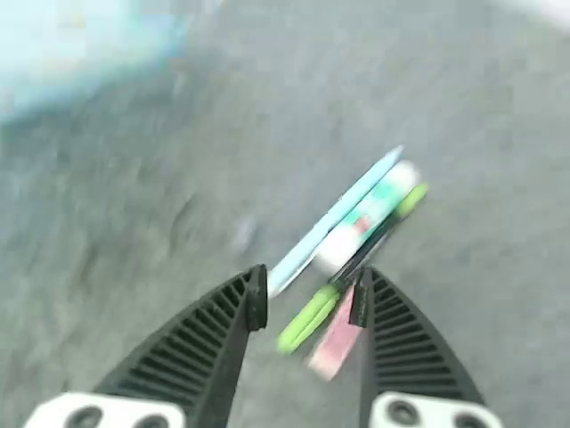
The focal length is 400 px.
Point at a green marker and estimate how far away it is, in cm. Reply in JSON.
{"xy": [307, 325], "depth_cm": 22.8}
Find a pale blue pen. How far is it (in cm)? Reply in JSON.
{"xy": [334, 218], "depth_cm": 25.0}
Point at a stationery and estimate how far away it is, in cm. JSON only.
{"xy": [357, 232], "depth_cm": 24.1}
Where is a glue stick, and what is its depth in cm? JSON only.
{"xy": [370, 215], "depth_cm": 24.7}
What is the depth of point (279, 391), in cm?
22.1
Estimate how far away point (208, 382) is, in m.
0.085
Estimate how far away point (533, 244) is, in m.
0.276
